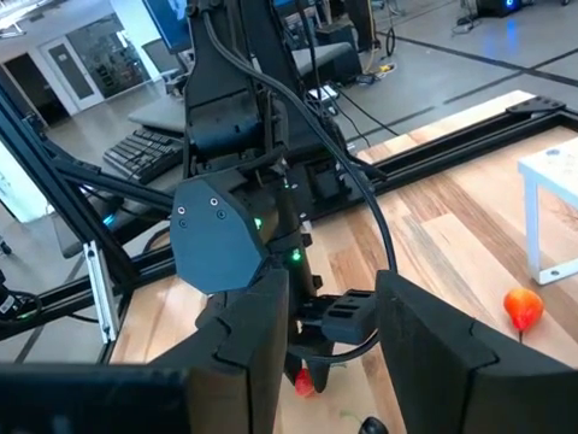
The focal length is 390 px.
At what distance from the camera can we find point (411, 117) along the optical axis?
2845 millimetres

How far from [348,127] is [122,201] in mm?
2561

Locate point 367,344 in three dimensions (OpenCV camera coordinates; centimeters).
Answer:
(6.0, 9.6, 29.3)

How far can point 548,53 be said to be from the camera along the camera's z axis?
2.877 m

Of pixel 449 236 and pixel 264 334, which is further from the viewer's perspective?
pixel 449 236

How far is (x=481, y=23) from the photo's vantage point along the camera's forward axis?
4.095 metres

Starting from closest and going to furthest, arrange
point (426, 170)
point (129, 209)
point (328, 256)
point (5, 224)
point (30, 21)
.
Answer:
point (328, 256) < point (426, 170) < point (129, 209) < point (5, 224) < point (30, 21)

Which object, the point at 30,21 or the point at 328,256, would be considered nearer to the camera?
the point at 328,256

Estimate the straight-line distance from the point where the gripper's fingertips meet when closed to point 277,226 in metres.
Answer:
0.193

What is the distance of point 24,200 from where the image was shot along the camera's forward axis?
382.9cm

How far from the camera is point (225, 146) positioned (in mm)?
295

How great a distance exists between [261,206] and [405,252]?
0.276 m

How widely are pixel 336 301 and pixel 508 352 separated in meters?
0.265

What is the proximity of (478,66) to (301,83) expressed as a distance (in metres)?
3.232

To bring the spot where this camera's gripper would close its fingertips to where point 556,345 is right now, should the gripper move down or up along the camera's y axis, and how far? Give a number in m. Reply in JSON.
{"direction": "down", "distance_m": 0.089}

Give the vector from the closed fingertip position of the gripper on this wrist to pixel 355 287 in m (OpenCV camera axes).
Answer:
(0.068, 0.065, 0.355)

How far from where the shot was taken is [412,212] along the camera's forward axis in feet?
1.783

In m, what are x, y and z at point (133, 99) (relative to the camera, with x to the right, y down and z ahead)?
(-2.009, -1.514, 5.058)

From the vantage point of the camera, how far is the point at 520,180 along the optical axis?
1.683ft

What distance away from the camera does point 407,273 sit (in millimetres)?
452

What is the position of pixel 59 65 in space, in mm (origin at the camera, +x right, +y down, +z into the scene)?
(-2935, -1935, 5017)

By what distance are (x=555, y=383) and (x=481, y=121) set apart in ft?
2.287

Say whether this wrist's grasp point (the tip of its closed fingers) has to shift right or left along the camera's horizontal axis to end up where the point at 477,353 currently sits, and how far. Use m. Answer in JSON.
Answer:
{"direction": "right", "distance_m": 0.018}

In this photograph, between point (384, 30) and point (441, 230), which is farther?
point (384, 30)

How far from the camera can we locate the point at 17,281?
2888mm

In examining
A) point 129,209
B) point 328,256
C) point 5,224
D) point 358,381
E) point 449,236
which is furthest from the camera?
point 5,224

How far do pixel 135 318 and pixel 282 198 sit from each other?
1.265 ft
